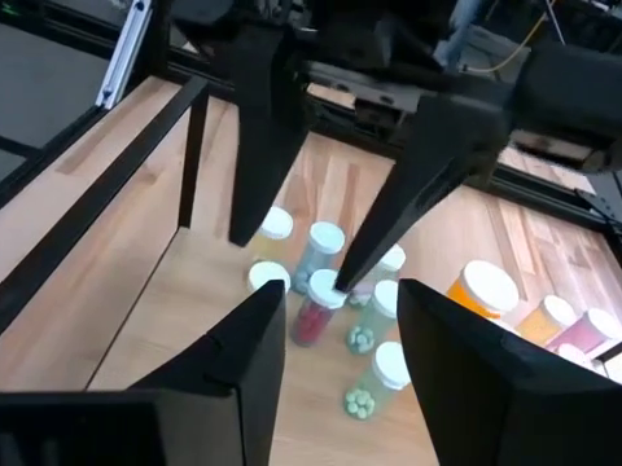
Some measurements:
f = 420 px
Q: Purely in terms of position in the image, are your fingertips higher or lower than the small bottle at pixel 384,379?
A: higher
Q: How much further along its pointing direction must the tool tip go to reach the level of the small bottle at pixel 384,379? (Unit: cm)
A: 9.9cm
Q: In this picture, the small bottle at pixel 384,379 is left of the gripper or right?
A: right
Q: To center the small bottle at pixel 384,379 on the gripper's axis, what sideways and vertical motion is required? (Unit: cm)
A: right 3.2cm, then down 10.8cm
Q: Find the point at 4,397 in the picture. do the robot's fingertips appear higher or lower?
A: higher
